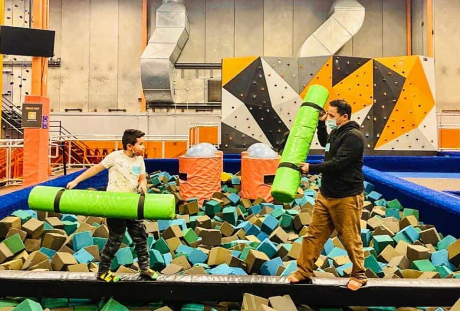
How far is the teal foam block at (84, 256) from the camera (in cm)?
290.6
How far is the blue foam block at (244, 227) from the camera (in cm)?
387.9
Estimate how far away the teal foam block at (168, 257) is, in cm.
293.6
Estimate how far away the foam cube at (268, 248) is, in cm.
306.6
